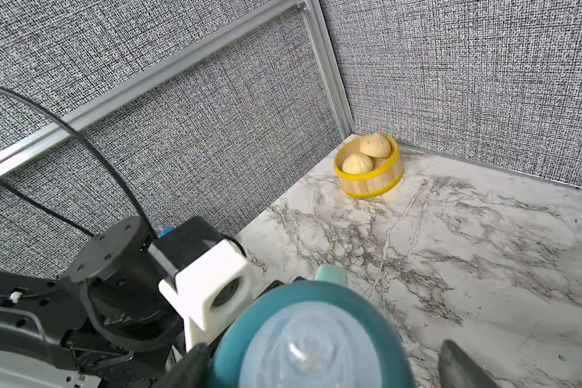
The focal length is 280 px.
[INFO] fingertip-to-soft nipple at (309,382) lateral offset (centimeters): left 0.5
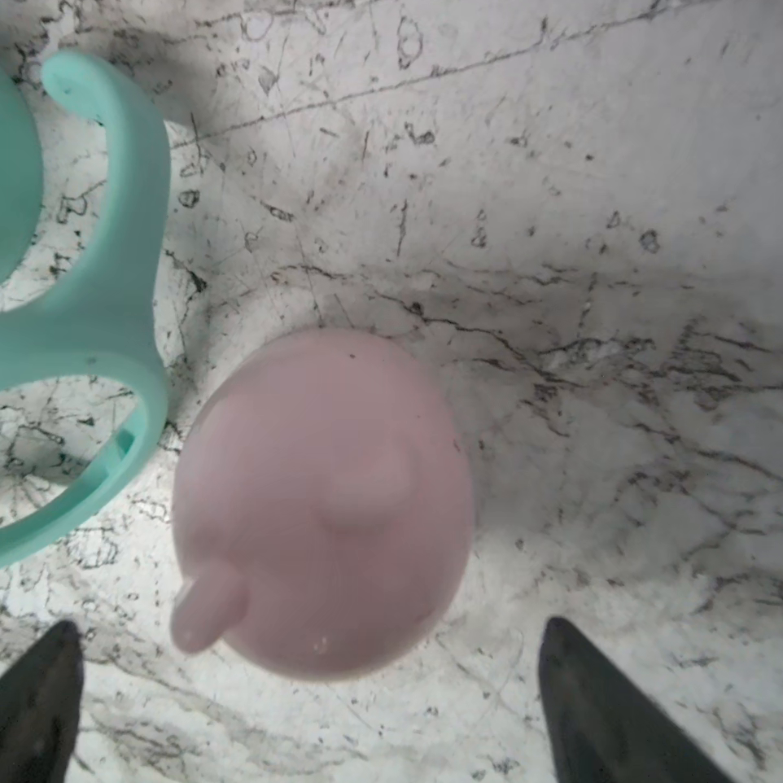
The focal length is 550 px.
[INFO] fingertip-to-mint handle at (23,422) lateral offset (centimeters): left 8.1
